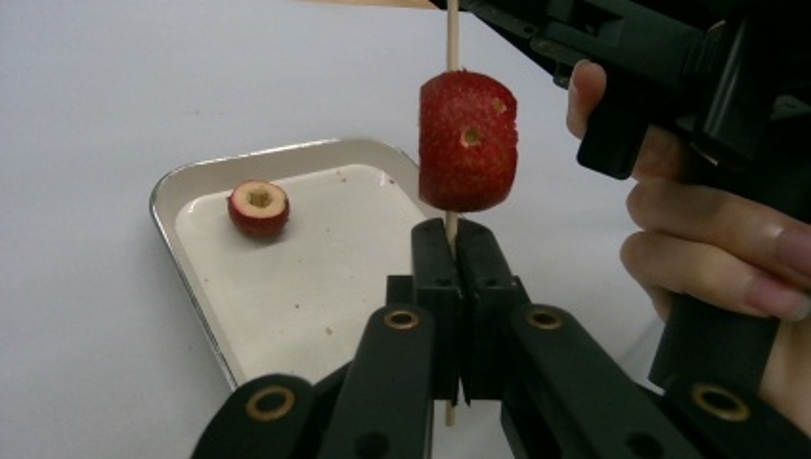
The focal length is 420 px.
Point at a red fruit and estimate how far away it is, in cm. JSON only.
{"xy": [469, 104], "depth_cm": 8.3}
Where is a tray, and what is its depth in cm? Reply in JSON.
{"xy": [287, 291], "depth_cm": 19.7}
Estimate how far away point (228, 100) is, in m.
0.284
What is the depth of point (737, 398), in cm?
5.6
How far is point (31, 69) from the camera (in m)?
0.245
